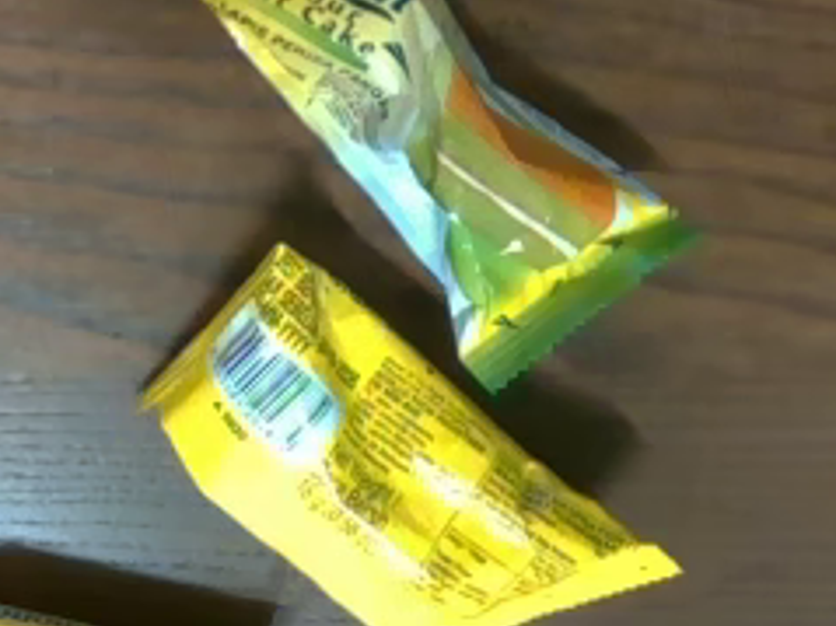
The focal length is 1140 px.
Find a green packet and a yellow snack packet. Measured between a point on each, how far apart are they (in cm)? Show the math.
Green packet: at (536, 232), depth ≈ 22.7 cm
Yellow snack packet: at (341, 449), depth ≈ 22.8 cm
Gap in the image plane ≈ 5.8 cm
Depth gap = 22.8 - 22.7 = 0.1 cm
Distance = sqrt(gap in the image plane^2 + depth gap^2) = sqrt(5.8^2 + 0.1^2) = 5.8 cm
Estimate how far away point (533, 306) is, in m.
0.236
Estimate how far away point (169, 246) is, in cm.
25.1
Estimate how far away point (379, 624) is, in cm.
24.2
